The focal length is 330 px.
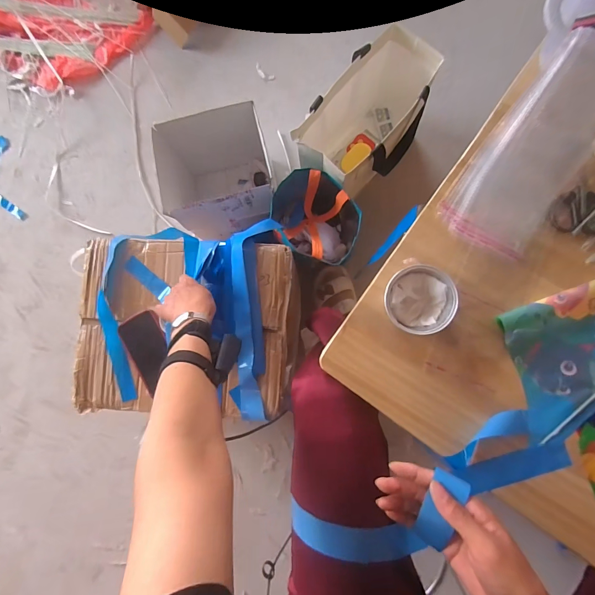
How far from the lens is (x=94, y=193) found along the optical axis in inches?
42.60

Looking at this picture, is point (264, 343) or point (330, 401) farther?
point (264, 343)

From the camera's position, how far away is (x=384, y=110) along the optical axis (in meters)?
1.005

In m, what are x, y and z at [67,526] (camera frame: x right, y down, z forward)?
(-0.745, 0.741, 1.065)

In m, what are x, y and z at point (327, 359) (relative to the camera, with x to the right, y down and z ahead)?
(0.038, 0.081, 0.427)

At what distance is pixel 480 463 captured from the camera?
0.402m

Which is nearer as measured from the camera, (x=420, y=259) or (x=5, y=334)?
(x=420, y=259)

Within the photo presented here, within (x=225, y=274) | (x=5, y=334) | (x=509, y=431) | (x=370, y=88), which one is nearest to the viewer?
(x=509, y=431)

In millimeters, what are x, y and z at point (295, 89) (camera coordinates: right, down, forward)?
(-8, -683, 1081)

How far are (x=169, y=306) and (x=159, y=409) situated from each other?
0.826 feet

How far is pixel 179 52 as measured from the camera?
111.5cm

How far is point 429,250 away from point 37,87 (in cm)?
143.0

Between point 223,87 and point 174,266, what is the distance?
0.770 meters

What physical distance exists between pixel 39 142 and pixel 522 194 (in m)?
1.429

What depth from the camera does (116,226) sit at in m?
1.079

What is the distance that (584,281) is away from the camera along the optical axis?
41.4 centimetres

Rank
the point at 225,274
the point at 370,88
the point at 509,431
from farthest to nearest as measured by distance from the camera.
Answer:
the point at 370,88 → the point at 225,274 → the point at 509,431

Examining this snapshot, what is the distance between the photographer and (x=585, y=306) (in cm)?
40.4

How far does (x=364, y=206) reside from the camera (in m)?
1.010

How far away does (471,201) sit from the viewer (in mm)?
436

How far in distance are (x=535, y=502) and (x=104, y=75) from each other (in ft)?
5.032

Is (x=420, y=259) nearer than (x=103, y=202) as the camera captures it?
Yes

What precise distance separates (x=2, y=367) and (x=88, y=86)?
0.965 metres
